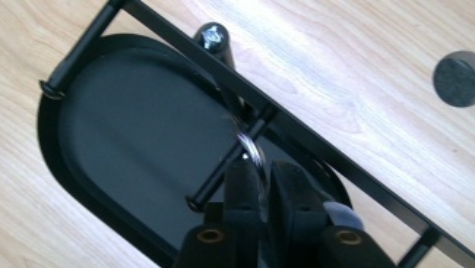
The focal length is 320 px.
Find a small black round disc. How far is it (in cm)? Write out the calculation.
Pixel: (462, 79)
Opposite edges: (462, 51), (462, 107)
Apparent size = 107 − 51 = 56 px
Real size ≈ 4.9 cm
Depth = focal length × real size / apparent size = 320 × 4.9 / 56 = 28.0 cm
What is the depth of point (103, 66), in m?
0.297
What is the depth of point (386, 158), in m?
0.284
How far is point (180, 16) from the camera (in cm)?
29.5
